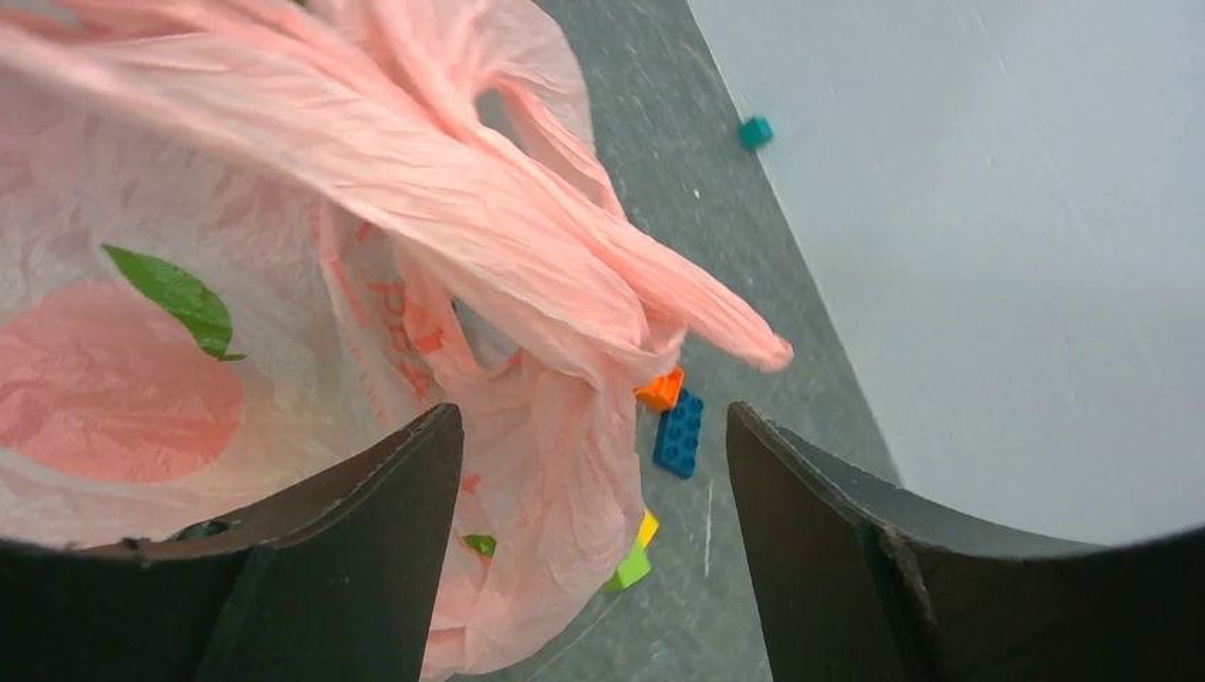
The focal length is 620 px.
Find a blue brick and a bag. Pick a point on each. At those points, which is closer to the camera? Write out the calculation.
Blue brick: pixel (675, 448), depth ~ 42.7 cm
Bag: pixel (273, 212), depth ~ 21.8 cm
Comparison: 21.8 < 42.7
Answer: bag
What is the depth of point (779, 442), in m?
0.111
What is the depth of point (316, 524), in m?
0.076
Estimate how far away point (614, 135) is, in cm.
52.9
